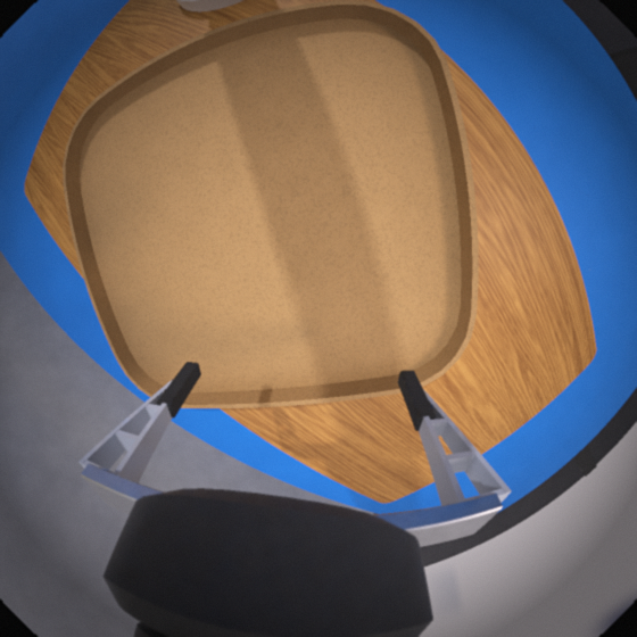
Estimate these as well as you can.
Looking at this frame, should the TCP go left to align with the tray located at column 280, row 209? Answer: Yes
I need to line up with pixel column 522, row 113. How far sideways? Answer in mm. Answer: 161 right
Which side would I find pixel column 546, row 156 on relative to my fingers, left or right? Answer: right
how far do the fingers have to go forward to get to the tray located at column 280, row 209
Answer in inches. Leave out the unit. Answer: 2.6
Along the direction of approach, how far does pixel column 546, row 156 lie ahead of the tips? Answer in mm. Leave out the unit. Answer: 62
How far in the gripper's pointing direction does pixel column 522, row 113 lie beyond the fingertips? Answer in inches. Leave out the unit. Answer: 2.5
